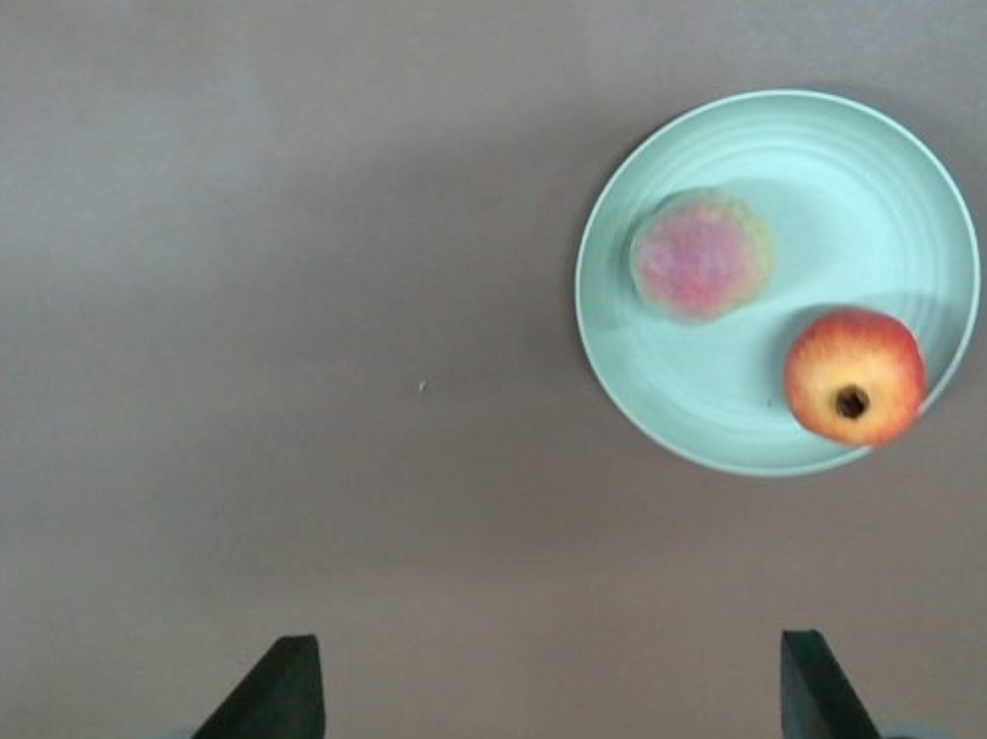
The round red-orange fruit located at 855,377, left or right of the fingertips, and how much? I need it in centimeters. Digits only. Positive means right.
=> 14.3
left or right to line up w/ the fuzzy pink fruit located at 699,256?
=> right
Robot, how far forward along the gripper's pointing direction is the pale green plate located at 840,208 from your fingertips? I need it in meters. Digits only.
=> 0.290
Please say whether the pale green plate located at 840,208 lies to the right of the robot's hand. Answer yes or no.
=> Yes
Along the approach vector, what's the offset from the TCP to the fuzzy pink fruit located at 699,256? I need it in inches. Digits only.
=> 9.7
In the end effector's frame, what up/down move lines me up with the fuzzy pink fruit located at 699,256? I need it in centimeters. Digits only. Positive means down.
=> -8.5
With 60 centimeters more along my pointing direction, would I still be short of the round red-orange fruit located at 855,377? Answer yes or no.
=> No
